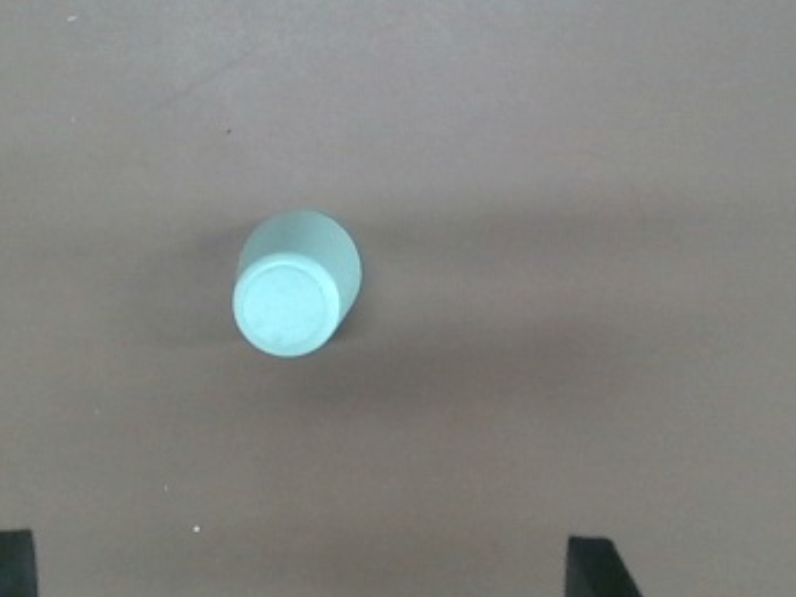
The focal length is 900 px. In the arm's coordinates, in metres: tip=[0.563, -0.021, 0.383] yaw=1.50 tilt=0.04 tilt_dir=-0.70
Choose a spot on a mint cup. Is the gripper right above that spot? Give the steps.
Mint cup: pixel (300, 284)
Where the gripper would land: (360, 237)
Gap right in the picture ≈ -0.028 m
Gap up in the picture ≈ -0.009 m
Picture right, in the arm's axes = (cos(yaw), sin(yaw)) = (cos(1.50), sin(1.50)) = (0.071, 0.997)
Picture up, in the arm's axes = (-sin(yaw), cos(yaw)) = (-0.997, 0.071)
Move = gap right × picture right + gap up × picture up = -0.028 × (0.071, 0.997) + (-0.009) × (-0.997, 0.071) = (0.007, -0.029) m
Goal = tip + move = (0.563, -0.021) + (0.007, -0.029) = (0.570, -0.050) m
Length of the move = √(0.007² + (-0.029)²) = 0.030 m
Lined up (within 0.02 m)? 0.030 ≥ 0.02, so no
